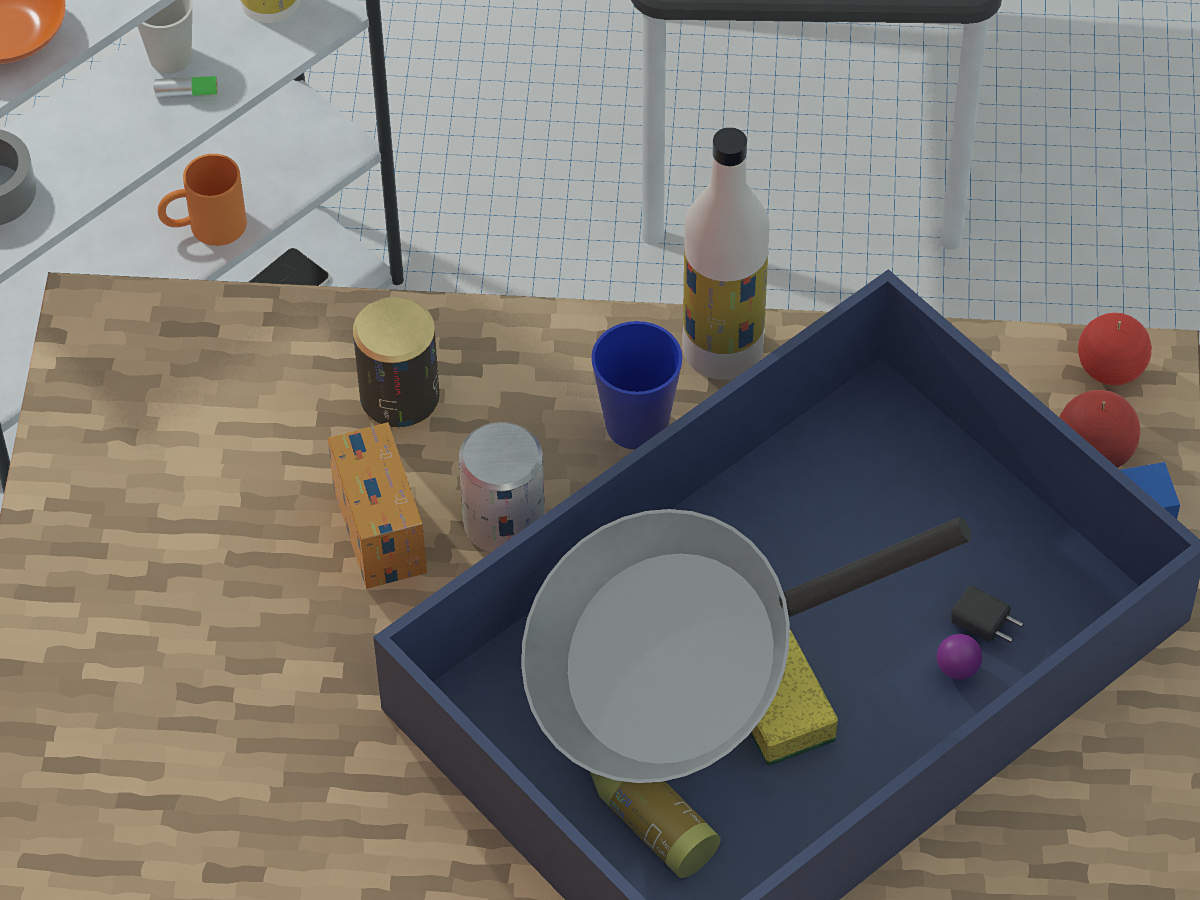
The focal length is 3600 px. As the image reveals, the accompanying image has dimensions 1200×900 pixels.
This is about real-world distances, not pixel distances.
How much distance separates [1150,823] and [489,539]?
63.4 cm

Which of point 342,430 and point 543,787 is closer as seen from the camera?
point 543,787

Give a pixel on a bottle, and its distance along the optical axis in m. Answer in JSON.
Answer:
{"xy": [661, 822], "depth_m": 3.031}

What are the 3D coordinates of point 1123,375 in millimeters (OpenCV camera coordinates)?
(481, -68, 3311)

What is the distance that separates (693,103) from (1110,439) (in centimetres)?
158.9

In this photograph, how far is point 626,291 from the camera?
4551 millimetres

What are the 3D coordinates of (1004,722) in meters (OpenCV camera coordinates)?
(0.341, 0.230, 3.038)

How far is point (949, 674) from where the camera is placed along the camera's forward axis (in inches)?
123.78

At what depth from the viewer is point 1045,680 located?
3040 mm

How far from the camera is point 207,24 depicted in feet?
13.602

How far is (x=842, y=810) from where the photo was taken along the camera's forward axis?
121.60 inches

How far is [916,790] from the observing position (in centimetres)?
299.7

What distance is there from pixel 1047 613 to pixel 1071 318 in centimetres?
137.0

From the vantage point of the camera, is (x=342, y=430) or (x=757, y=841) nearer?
(x=757, y=841)

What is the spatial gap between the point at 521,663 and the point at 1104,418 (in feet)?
1.923

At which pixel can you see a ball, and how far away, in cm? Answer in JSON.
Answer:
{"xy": [959, 656], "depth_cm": 313.3}

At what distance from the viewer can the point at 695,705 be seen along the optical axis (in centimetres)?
305.2

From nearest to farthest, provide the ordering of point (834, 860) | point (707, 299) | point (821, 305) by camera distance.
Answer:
point (834, 860) < point (707, 299) < point (821, 305)

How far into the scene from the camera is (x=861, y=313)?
3.275m
